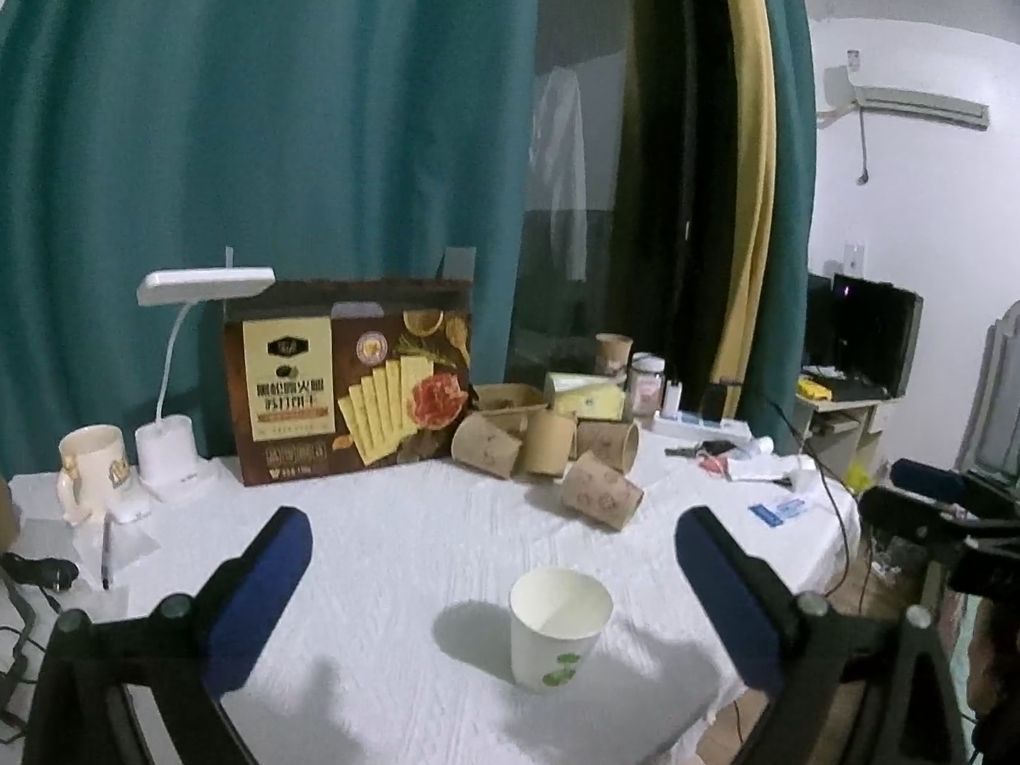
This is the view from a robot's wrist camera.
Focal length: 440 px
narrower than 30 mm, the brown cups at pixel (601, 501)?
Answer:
no
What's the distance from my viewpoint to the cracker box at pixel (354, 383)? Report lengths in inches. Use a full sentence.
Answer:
The cracker box at pixel (354, 383) appears at a camera distance of 21.1 in.
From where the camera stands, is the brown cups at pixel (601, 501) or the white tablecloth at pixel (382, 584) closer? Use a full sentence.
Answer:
The brown cups at pixel (601, 501) and the white tablecloth at pixel (382, 584) differ in depth, and the closer of them is the white tablecloth.
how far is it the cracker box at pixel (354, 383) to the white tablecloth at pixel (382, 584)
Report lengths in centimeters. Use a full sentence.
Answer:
The direct distance between the cracker box at pixel (354, 383) and the white tablecloth at pixel (382, 584) works out to 25.8 cm.
